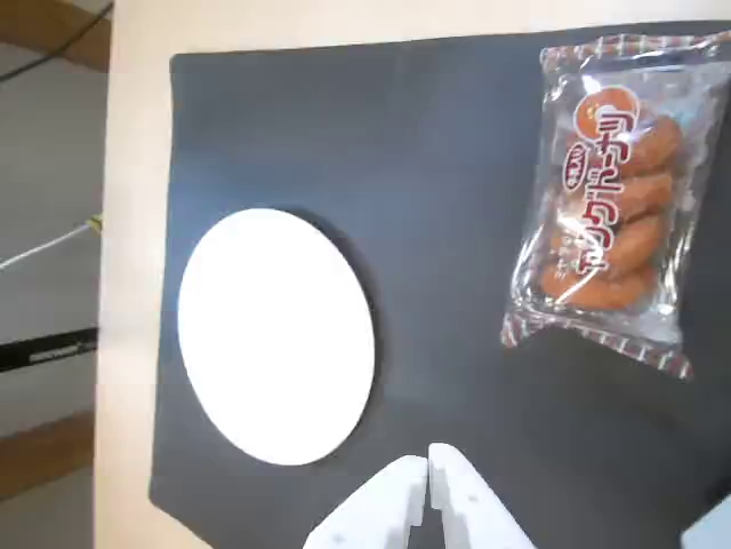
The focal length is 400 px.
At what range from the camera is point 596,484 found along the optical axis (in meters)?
0.22

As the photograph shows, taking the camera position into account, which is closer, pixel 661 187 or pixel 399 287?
pixel 661 187

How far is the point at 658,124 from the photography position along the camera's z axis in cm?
17.1

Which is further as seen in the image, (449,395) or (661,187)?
(449,395)

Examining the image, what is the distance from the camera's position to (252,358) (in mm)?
334

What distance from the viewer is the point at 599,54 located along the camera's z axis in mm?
185

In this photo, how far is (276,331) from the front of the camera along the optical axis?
0.32m

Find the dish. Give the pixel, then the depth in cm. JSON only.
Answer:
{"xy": [273, 333], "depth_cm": 31.9}

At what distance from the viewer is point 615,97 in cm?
17.8

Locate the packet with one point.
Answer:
(604, 206)

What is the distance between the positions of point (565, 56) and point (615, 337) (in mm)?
139

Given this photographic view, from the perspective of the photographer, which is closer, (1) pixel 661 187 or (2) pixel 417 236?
(1) pixel 661 187

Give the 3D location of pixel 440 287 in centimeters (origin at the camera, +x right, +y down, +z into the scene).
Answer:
(6.6, -0.8, 24.6)

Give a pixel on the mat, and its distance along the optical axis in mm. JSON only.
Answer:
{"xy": [444, 161], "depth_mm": 238}

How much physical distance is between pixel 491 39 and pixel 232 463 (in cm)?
37.3

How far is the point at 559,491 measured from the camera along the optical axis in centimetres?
22.7

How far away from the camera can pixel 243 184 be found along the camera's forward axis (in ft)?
1.05

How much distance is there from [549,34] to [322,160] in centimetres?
14.6

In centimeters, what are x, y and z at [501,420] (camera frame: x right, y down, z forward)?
(10.0, 7.1, 23.6)

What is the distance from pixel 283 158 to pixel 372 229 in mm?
92
